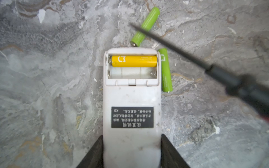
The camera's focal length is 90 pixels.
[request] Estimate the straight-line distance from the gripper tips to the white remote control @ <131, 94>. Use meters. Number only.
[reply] 0.046
